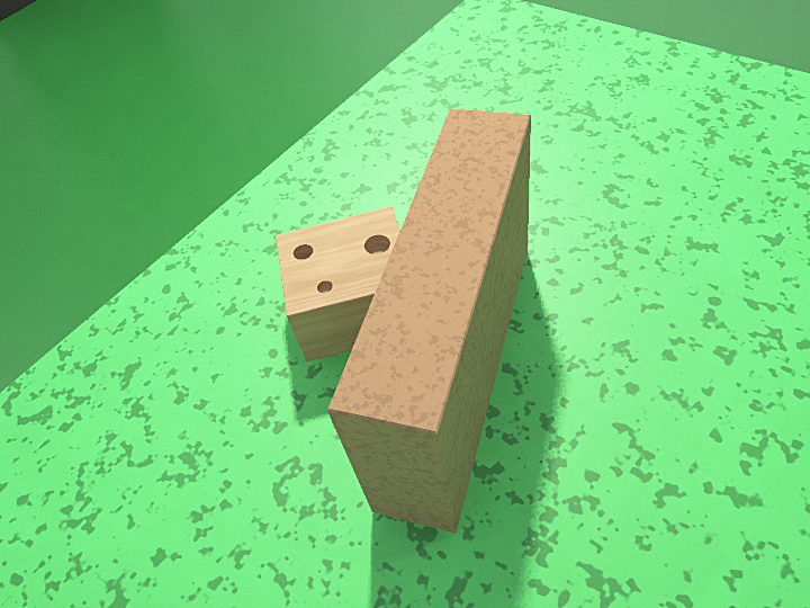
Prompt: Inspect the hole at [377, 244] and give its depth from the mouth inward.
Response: Approx. 8 millimeters.

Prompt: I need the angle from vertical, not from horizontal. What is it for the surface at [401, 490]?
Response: Approx. 0 degrees.

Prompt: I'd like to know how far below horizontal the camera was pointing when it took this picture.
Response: Approx. 52 degrees.

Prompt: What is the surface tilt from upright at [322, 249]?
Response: Approx. 90 degrees.

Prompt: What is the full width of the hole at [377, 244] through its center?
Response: Approx. 16 millimeters.

